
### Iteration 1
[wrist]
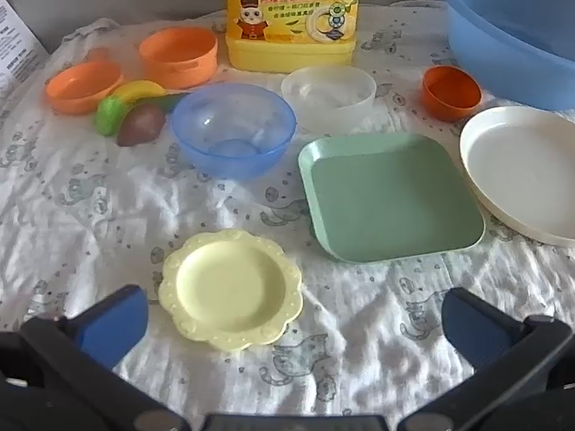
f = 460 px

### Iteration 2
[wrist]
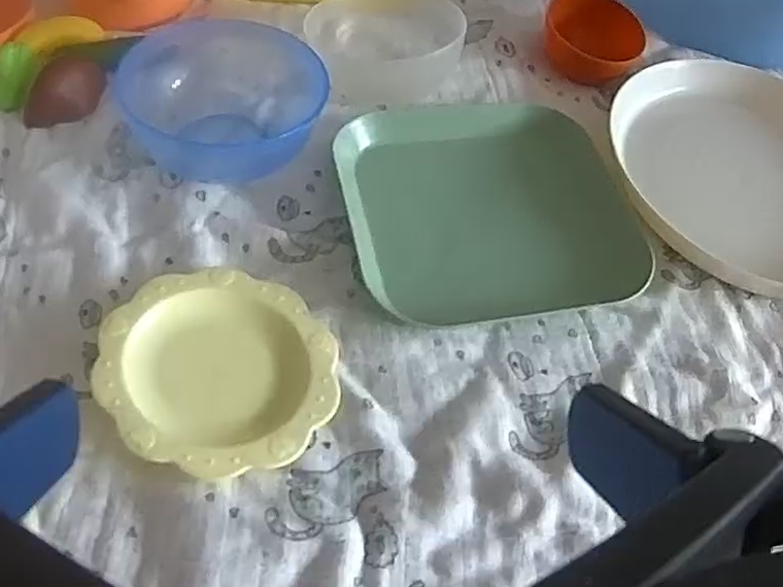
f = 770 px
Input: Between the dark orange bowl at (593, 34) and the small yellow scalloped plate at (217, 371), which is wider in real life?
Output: The small yellow scalloped plate
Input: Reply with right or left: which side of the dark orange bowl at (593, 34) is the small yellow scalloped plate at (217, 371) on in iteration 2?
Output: Left
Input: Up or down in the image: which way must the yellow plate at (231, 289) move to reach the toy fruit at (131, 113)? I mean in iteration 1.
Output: Up
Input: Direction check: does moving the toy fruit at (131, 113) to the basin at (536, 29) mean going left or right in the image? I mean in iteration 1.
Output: Right
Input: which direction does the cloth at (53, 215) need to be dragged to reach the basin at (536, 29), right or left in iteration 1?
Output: Right
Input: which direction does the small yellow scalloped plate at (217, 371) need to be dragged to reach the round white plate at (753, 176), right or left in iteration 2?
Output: Right
